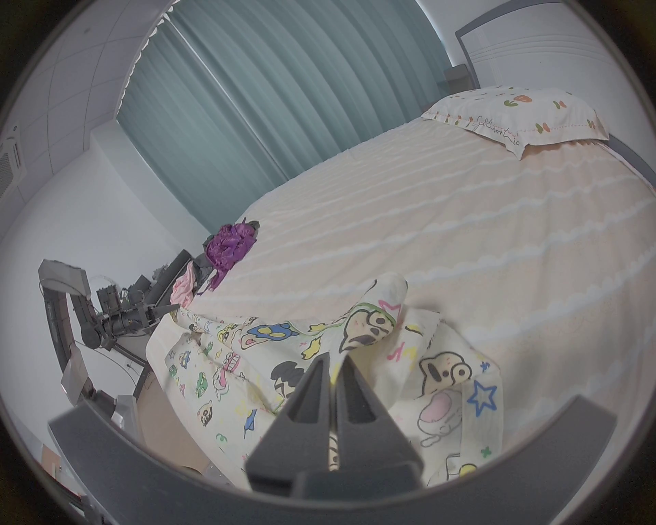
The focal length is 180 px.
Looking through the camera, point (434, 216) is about 24 centimeters away.
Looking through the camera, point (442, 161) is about 33 centimeters away.
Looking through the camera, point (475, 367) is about 9 centimeters away.
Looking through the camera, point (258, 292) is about 36 centimeters away.
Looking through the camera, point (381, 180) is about 41 centimeters away.
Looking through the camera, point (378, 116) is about 106 centimeters away.
